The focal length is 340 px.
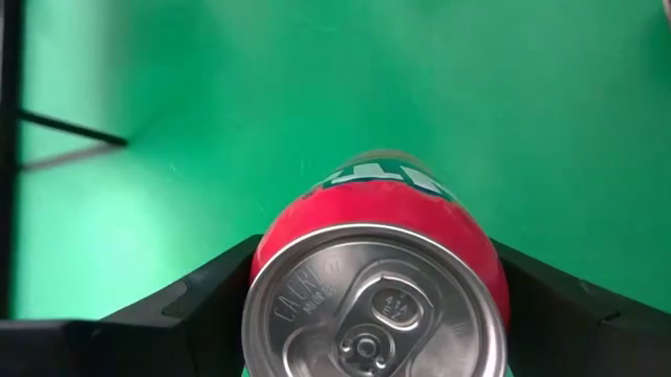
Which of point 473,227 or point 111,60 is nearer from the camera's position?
point 473,227

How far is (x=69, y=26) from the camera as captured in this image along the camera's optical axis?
454 mm

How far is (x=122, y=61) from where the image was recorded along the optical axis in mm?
415

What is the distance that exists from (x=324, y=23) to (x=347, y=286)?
324 mm

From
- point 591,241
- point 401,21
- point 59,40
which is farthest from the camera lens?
point 59,40

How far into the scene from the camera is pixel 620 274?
9.36 inches

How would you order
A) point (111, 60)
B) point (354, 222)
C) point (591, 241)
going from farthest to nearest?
point (111, 60), point (591, 241), point (354, 222)

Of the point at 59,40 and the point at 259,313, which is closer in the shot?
the point at 259,313

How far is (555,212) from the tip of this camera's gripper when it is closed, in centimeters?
21.1

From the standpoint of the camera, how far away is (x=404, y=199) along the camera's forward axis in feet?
0.241

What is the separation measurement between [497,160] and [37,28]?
2.036 feet

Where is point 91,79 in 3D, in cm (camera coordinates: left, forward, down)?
(31.4, 42.8, -14.3)

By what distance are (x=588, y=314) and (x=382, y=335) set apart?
0.038 metres

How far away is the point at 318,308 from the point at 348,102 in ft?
0.879

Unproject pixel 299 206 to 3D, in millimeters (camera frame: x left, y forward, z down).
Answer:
(9, 80, 4)

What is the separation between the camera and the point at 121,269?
1.233ft

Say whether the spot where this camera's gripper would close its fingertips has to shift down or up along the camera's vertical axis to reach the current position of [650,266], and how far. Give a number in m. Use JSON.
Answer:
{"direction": "down", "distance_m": 0.033}

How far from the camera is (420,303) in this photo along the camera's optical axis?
68 mm

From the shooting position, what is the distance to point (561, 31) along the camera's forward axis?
26.7 cm

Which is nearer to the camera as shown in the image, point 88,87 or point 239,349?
point 239,349

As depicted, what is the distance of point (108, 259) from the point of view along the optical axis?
15.07 inches

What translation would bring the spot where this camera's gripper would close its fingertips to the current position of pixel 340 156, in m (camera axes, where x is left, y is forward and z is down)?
(0.009, 0.202, -0.051)

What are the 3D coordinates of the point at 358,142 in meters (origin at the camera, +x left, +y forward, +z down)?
(-0.018, 0.308, -0.044)

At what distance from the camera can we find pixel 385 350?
0.228ft

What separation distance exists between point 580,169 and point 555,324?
0.233 m

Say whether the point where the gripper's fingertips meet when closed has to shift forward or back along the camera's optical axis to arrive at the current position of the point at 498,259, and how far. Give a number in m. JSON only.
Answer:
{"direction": "back", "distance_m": 0.030}

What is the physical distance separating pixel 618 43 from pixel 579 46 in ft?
0.082
